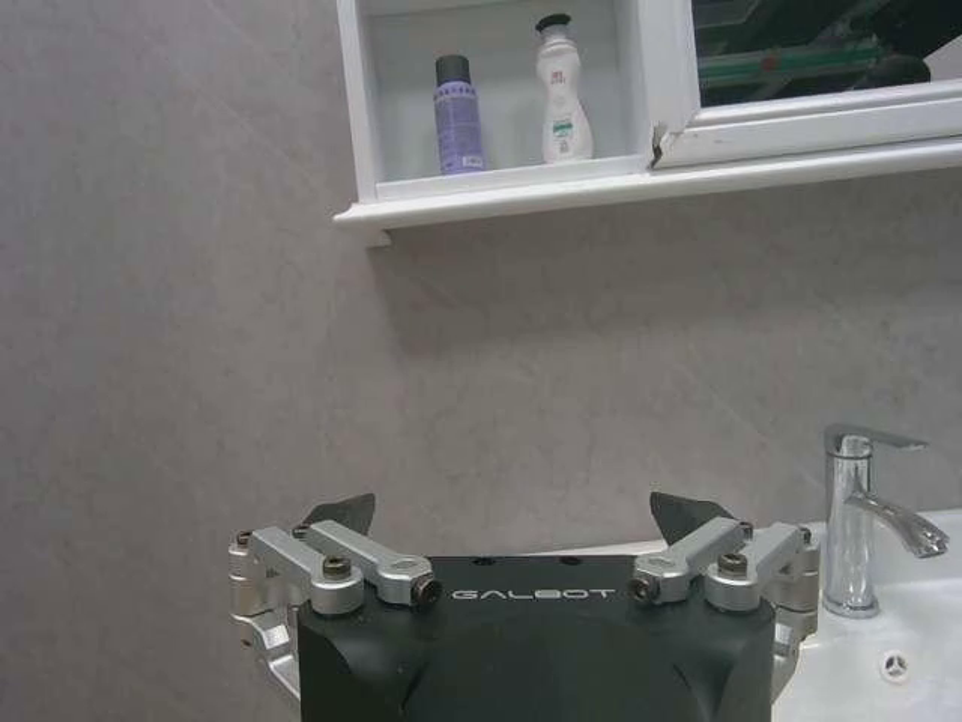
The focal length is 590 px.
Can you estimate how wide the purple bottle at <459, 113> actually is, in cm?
It's about 4.3 centimeters across.

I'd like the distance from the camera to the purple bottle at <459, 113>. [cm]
Looks like 57.1 centimeters.

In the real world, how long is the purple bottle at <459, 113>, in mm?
Maybe 110 millimeters.

